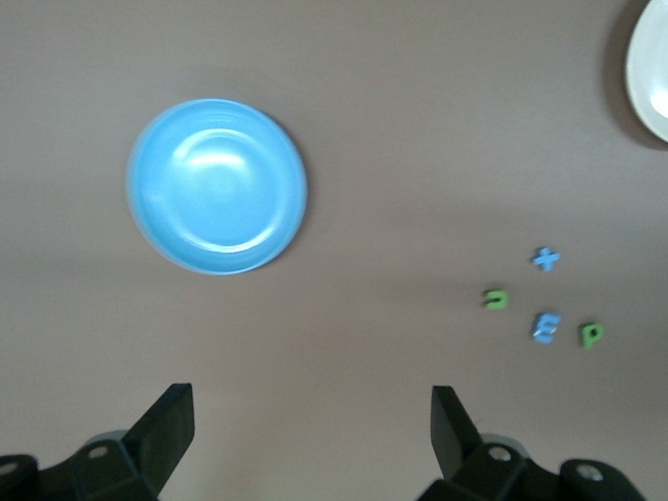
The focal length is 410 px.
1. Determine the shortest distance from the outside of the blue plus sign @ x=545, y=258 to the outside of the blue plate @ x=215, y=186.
around 0.29 metres
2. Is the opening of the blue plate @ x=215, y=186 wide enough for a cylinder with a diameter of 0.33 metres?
no
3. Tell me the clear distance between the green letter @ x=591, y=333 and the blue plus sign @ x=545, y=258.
around 0.09 metres
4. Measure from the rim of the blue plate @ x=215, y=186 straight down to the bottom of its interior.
around 0.02 metres
